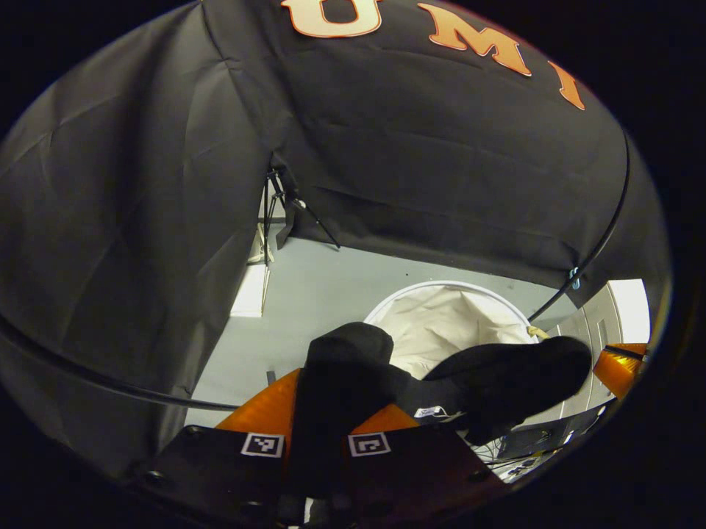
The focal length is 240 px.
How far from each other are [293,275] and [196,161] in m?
0.533

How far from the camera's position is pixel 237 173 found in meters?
0.629

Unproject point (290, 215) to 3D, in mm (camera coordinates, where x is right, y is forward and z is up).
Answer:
(-211, 768, 192)

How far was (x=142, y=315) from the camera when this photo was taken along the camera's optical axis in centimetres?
41.3

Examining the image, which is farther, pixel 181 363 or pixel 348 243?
pixel 348 243

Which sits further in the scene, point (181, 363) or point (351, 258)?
point (351, 258)

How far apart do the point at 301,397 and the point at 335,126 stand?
774 millimetres

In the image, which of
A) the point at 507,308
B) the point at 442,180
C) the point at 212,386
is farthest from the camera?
the point at 442,180

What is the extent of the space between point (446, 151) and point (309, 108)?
0.454 meters

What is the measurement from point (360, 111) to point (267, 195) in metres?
0.440

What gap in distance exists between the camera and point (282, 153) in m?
0.685

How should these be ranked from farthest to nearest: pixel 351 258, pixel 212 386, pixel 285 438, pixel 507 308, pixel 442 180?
pixel 351 258
pixel 442 180
pixel 212 386
pixel 507 308
pixel 285 438

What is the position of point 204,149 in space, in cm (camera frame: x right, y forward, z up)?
(-42.6, 51.9, 40.1)

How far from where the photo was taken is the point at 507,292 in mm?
878

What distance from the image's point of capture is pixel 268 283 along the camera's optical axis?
75.3 cm

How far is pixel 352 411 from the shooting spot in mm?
94

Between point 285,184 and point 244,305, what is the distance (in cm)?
47.8

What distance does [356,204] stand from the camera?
80.5 centimetres

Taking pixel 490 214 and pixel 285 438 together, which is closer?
pixel 285 438

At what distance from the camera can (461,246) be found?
88.7 centimetres

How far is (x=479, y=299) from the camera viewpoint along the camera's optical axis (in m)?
0.396

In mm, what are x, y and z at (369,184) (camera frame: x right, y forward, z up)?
(63, 746, 304)

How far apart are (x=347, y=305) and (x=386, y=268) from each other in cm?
21.7
